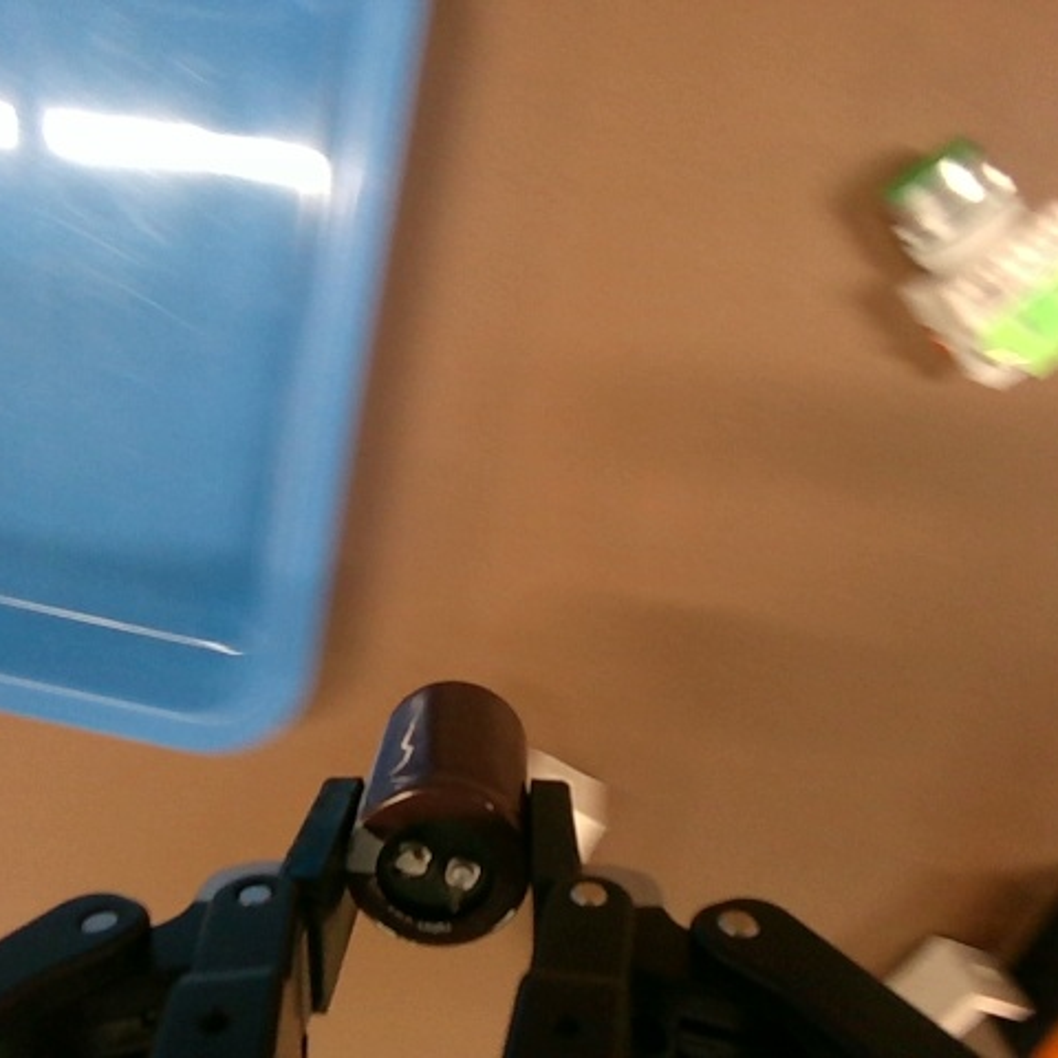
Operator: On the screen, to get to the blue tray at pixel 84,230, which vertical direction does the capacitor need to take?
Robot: up
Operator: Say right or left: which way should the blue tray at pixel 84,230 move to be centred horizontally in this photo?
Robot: right
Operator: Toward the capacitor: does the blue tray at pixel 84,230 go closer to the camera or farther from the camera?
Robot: closer
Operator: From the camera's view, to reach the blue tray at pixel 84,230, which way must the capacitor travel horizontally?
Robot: left
